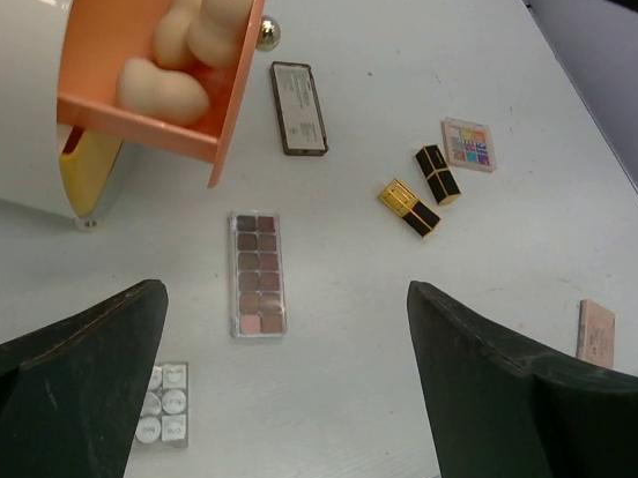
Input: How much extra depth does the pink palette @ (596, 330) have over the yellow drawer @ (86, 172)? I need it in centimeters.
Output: 28.1 cm
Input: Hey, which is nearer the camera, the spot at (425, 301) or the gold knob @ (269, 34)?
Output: the spot at (425, 301)
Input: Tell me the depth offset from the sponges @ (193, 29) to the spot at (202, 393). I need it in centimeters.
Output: 12.9 cm
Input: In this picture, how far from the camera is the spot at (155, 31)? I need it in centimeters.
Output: 28.7 cm
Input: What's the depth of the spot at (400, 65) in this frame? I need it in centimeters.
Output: 64.9 cm
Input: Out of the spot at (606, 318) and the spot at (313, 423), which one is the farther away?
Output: the spot at (606, 318)
